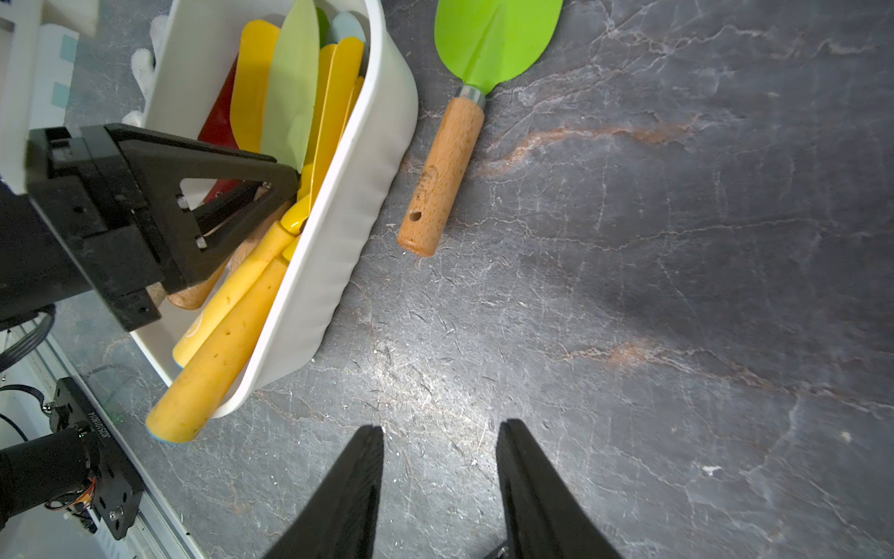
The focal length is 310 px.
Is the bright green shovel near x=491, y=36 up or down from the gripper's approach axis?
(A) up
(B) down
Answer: A
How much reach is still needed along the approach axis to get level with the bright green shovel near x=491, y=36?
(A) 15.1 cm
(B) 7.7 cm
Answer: A
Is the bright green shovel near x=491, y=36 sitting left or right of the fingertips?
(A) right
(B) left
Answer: A
